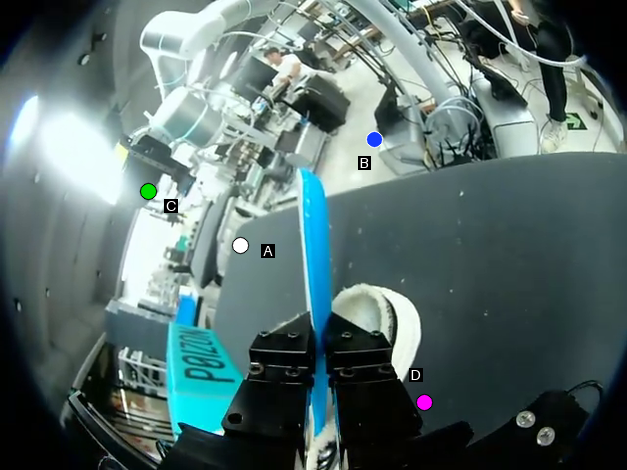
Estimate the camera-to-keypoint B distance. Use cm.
approximately 145.2 cm
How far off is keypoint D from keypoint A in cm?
approximately 60.7 cm
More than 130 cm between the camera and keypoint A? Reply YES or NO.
NO
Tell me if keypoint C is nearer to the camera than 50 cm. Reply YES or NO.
YES
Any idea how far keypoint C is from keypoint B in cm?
approximately 157.7 cm
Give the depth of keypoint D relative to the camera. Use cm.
approximately 11.8 cm
